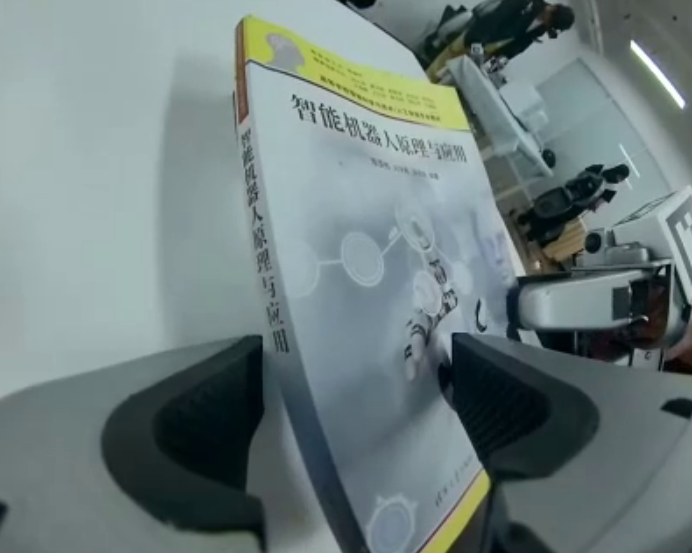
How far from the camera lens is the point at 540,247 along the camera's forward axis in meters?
3.32

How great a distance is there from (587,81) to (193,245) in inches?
233.98

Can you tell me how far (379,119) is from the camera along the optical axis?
136 millimetres

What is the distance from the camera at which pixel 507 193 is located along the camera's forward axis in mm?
2292

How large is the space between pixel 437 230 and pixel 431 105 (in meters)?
0.11

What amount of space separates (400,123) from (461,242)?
0.284 feet

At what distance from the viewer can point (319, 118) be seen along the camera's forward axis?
0.348 ft

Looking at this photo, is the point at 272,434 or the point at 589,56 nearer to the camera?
the point at 272,434

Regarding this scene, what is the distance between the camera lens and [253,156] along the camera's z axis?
8.6 cm

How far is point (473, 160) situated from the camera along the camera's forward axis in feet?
0.60

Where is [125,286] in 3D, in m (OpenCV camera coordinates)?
(-0.085, 0.008, 0.089)

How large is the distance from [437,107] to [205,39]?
0.609ft

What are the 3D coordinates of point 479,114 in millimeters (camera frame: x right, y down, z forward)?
(858, -997, 1353)

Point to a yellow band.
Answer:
(361, 79)

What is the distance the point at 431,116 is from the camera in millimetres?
166

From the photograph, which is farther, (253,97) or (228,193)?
(228,193)

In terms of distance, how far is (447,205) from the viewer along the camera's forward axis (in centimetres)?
15.5

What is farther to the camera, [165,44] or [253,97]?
[165,44]
